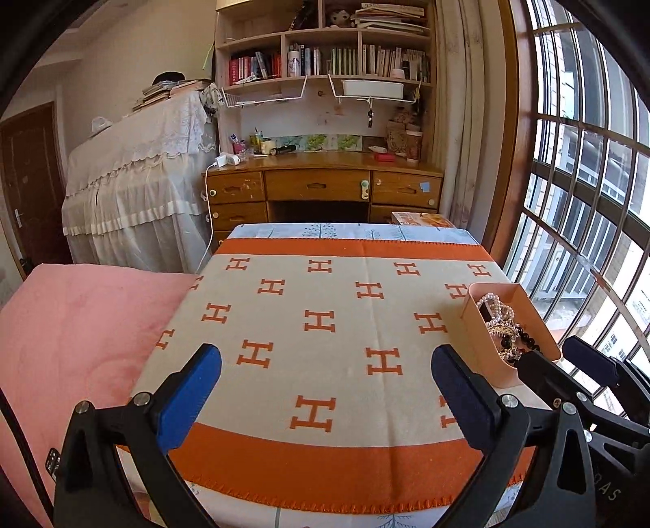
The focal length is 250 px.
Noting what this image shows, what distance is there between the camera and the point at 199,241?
49.81 inches

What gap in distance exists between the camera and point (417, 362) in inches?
11.96

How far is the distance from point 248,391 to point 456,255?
1.666 ft

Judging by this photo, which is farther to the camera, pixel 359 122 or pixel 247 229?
pixel 359 122

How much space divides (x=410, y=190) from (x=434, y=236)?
55.1 cm

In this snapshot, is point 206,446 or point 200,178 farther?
point 200,178

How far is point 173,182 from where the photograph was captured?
104.6 cm

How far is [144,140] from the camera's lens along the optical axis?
1024mm

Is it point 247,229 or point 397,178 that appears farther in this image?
point 397,178

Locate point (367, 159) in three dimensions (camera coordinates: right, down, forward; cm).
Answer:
(22.5, -59.6, 117.4)

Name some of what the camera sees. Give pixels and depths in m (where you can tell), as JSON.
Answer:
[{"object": "wooden desk", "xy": [325, 187], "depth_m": 1.095}, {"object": "pink bed", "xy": [81, 321]}]

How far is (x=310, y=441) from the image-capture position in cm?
22.5

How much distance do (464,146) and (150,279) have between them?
1353mm

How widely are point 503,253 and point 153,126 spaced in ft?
6.331

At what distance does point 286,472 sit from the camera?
0.195 m

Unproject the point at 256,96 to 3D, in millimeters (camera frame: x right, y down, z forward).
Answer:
(-409, -1105, 1211)

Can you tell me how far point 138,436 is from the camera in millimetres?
47

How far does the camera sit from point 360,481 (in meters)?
0.185
